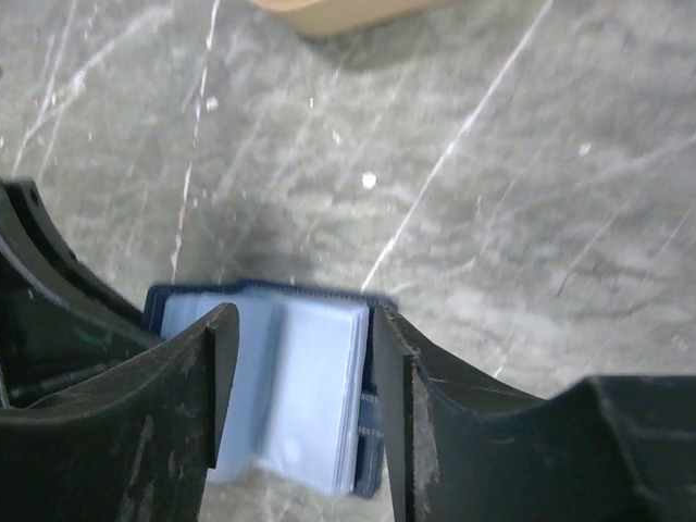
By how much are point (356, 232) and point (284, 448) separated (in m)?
0.120

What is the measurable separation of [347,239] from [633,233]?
12.8cm

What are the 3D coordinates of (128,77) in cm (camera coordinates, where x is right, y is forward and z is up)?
(-14.6, 30.4, 12.2)

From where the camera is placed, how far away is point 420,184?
23.4 centimetres

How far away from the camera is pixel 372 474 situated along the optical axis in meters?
0.240

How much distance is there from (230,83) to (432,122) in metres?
0.125

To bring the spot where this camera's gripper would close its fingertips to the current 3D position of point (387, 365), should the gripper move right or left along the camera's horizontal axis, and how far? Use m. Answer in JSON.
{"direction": "right", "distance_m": 0.024}

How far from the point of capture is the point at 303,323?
0.244m

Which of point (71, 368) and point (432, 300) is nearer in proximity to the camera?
point (71, 368)

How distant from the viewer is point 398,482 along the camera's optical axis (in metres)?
0.118

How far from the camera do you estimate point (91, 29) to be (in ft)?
1.035

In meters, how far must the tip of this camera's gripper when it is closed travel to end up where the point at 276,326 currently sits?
0.103

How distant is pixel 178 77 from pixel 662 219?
26.9cm

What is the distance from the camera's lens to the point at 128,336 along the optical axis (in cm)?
19.8

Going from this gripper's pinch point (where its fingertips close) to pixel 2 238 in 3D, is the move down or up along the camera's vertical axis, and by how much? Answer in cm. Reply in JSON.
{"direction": "up", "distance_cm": 2.6}

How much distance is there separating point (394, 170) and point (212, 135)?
11.6 cm

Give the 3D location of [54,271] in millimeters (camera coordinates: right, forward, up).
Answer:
(-117, 181, -4)

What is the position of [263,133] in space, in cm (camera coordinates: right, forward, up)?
(-4.8, 26.6, 7.3)

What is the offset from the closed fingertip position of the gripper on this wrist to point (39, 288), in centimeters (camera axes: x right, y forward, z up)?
(-10.2, 2.1, 0.7)

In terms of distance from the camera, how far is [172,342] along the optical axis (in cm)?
10.9

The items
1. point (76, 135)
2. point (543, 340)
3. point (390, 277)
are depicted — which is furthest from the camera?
point (76, 135)

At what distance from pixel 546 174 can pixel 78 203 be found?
30.0 cm

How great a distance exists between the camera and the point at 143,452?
3.01 inches

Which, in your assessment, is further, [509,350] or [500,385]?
[509,350]

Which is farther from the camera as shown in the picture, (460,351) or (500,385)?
(460,351)

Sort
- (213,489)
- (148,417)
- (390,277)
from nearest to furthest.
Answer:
(148,417) < (390,277) < (213,489)

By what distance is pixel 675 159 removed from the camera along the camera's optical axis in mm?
196
